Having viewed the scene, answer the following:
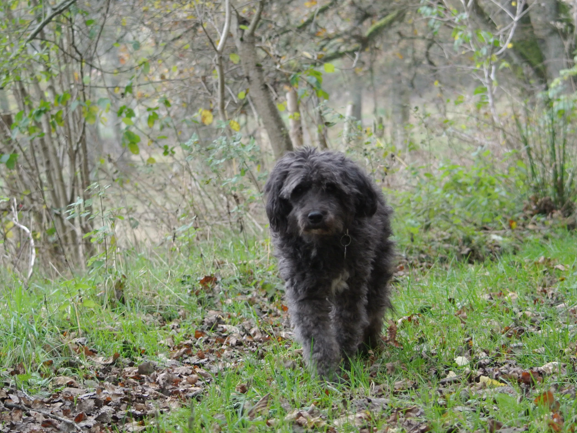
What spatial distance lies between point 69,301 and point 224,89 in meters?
4.27

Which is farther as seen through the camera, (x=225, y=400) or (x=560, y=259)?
(x=560, y=259)

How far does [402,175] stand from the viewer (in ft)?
28.6

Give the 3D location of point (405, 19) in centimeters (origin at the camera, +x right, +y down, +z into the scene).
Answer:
(249, -419, 1245)

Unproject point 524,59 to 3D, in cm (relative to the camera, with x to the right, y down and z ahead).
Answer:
(536, -355, 1321)

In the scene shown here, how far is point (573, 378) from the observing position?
3217mm

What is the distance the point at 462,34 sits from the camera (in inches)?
322

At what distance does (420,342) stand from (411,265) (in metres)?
2.35

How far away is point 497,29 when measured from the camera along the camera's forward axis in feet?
37.3

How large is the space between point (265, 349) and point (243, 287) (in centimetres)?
150

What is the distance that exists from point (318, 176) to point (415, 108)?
4.08 metres

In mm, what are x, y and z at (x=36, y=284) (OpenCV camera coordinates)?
(-2464, 663, 5741)

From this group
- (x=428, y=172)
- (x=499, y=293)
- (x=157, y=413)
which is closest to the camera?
(x=157, y=413)

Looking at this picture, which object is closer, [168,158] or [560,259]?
[560,259]

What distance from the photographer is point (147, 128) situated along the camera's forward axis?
11.6 metres

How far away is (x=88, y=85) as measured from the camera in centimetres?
786

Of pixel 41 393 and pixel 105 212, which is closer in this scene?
pixel 41 393

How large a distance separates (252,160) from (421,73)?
10.5 metres

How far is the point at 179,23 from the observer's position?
8.38 m

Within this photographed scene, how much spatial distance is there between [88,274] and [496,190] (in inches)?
196

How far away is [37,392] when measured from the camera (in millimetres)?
3613

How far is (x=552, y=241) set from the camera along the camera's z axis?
21.5ft

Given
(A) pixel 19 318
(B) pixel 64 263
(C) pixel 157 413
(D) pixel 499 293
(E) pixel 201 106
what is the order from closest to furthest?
(C) pixel 157 413
(A) pixel 19 318
(D) pixel 499 293
(B) pixel 64 263
(E) pixel 201 106
